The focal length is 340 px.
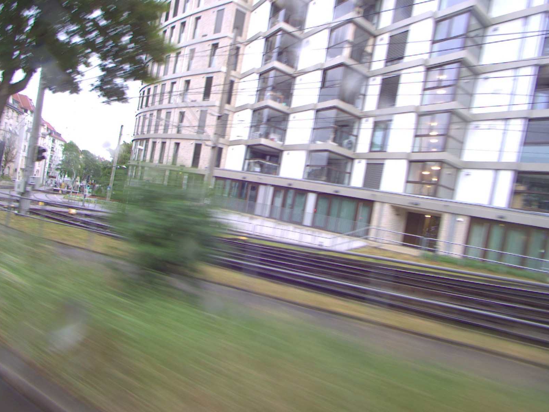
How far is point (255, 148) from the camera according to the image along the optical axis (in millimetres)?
28654

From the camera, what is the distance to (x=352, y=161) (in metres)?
25.0

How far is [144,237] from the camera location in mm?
3514

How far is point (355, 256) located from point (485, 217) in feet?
28.0

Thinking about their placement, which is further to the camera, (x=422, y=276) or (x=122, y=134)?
(x=122, y=134)

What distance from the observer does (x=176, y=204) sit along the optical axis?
9.90ft

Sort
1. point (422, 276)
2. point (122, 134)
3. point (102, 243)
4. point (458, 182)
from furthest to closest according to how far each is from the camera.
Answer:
point (122, 134)
point (458, 182)
point (422, 276)
point (102, 243)

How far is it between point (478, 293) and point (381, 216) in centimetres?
1091

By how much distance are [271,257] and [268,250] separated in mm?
1822

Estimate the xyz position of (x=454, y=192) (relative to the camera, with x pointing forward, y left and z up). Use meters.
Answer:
(21.58, -11.31, 0.82)

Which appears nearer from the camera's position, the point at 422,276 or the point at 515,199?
the point at 422,276

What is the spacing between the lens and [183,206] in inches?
128

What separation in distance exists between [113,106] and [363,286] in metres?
8.12

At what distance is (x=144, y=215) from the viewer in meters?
3.03

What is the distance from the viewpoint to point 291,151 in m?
26.4

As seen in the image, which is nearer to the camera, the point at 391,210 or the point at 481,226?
the point at 481,226

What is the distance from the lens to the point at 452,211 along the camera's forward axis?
1963 centimetres

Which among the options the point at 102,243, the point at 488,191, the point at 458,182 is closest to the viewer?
the point at 102,243

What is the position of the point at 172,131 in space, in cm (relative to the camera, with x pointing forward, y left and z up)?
(3254, 982, 689)

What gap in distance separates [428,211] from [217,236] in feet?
68.0

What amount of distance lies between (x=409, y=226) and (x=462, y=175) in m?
4.31

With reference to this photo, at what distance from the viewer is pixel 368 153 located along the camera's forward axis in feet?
78.2

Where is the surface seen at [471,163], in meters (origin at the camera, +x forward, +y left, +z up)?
(20.95, -12.00, 2.46)
